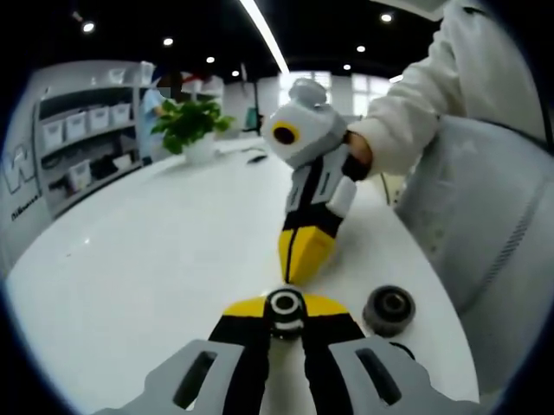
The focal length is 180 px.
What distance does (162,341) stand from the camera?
3.79 inches

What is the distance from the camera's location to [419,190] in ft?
0.77

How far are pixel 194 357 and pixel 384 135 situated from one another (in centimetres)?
26.9

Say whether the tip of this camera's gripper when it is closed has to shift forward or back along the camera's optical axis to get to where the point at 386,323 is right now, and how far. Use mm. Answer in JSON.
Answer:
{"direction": "back", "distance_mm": 22}

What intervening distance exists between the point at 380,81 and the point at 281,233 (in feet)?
18.51

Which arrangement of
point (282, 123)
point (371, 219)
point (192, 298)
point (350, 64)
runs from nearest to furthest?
point (192, 298) < point (282, 123) < point (371, 219) < point (350, 64)

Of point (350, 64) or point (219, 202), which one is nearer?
point (219, 202)

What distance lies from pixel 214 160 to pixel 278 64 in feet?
14.49

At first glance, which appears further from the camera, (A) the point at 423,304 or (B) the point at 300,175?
(B) the point at 300,175

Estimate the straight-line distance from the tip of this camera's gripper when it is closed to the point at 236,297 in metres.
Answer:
0.05

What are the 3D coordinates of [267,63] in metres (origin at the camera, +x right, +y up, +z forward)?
(-0.367, 3.880, 3.660)

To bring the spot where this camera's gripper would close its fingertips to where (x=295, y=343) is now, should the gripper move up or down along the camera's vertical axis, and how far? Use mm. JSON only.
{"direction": "down", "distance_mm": 34}

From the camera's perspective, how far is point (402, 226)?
0.737 feet

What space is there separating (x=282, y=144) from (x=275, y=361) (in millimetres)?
191

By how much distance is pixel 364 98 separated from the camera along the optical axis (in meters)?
3.86

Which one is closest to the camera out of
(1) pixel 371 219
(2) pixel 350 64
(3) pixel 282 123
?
(3) pixel 282 123

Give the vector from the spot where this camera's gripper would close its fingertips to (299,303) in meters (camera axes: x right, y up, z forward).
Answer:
(0.009, -0.005, 0.000)

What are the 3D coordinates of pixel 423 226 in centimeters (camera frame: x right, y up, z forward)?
(21.1, -2.3, 21.2)

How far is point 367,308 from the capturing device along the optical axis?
0.11 metres

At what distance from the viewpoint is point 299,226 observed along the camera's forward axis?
166 millimetres

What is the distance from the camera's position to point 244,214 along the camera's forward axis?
0.28m

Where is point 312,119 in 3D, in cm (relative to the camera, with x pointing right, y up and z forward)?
(2.9, 8.4, 15.2)

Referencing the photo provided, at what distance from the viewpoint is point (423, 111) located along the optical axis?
17.9cm

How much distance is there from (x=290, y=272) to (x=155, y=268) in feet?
0.53

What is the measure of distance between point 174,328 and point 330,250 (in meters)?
0.15

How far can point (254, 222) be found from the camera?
258 mm

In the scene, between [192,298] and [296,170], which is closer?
[192,298]
